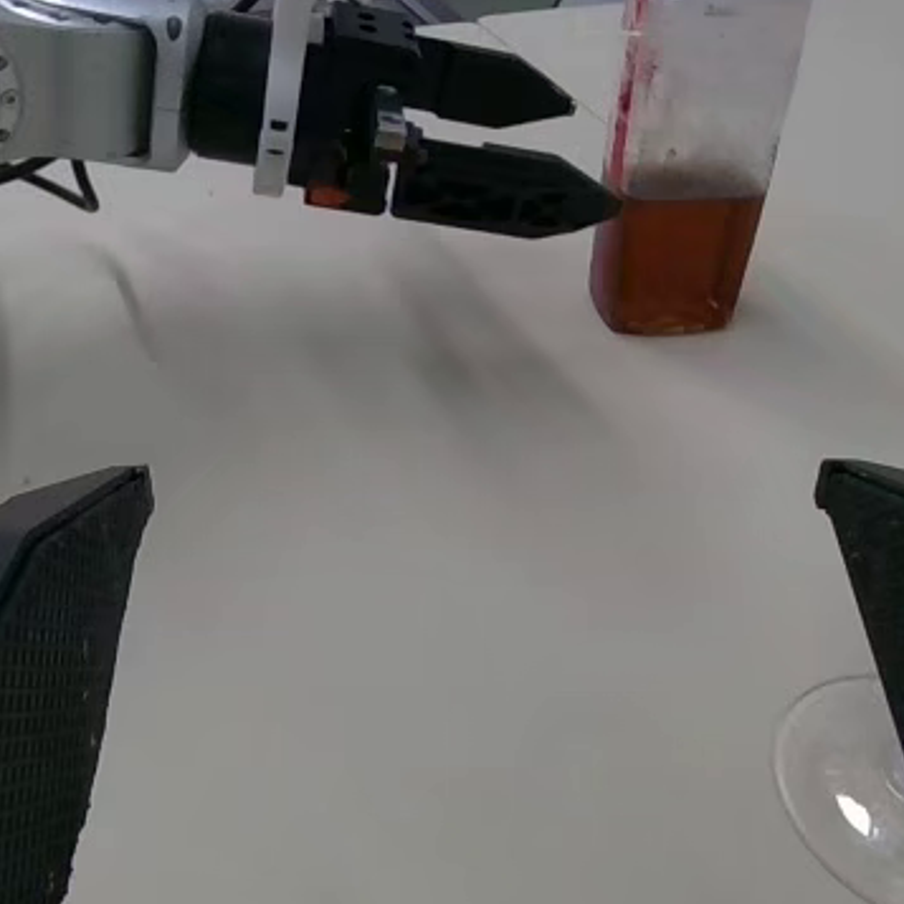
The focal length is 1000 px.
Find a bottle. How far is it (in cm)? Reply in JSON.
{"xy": [712, 54], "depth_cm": 33.0}
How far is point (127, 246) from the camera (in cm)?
44.7
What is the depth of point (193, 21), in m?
0.32
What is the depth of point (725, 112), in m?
0.34
